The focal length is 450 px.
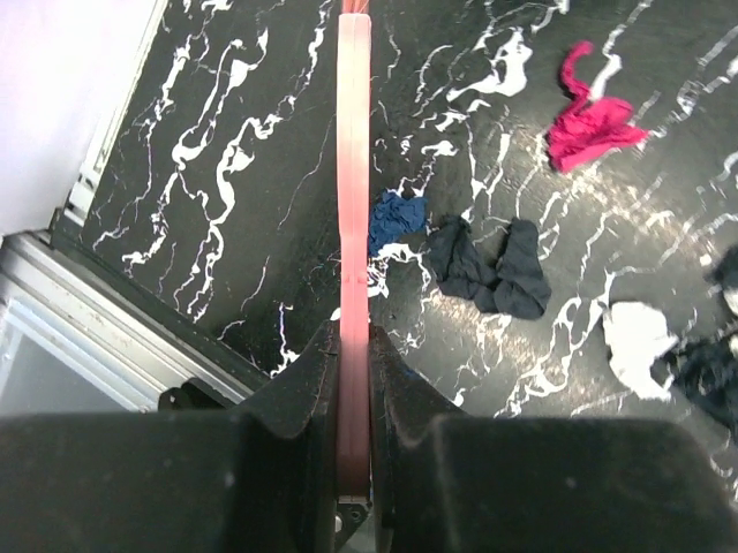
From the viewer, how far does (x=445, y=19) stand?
28.8cm

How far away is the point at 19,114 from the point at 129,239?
0.12 m

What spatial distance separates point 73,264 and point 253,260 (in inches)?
7.23

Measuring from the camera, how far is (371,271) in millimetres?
339

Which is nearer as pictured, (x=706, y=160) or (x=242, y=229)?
(x=706, y=160)

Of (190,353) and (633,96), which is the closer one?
(633,96)

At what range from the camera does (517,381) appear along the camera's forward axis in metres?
0.33

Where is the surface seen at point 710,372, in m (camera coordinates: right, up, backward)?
(0.213, -0.056, -0.271)

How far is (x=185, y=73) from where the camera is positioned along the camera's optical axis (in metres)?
0.34

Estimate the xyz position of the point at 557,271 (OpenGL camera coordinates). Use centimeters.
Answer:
(13.5, 0.6, -30.8)

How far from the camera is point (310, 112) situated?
1.057 feet

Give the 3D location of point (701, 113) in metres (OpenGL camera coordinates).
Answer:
(0.204, 0.100, -0.267)

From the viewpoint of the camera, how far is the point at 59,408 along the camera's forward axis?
1.484 feet

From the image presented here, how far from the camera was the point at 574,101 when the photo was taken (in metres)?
0.28

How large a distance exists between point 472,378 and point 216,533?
0.33 meters

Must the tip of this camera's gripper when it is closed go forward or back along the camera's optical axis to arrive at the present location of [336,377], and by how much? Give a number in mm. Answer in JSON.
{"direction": "back", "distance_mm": 41}

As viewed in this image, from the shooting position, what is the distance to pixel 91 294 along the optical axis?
410 mm

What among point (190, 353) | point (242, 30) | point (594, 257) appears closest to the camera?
point (594, 257)

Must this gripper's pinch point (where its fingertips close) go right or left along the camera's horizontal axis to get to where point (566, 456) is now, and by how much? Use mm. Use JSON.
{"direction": "right", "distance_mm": 17}

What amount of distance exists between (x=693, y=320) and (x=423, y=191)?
0.648 ft

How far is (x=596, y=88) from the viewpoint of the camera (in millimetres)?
277

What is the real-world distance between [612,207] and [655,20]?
110mm

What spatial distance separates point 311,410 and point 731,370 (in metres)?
0.31

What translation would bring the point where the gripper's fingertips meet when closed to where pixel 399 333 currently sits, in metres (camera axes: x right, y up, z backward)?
(0.032, -0.022, -0.195)

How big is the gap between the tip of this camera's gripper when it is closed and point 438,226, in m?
0.19

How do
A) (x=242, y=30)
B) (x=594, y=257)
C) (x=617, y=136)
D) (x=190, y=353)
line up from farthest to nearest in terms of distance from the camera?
(x=190, y=353) → (x=242, y=30) → (x=594, y=257) → (x=617, y=136)

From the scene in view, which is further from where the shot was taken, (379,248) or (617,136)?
(379,248)
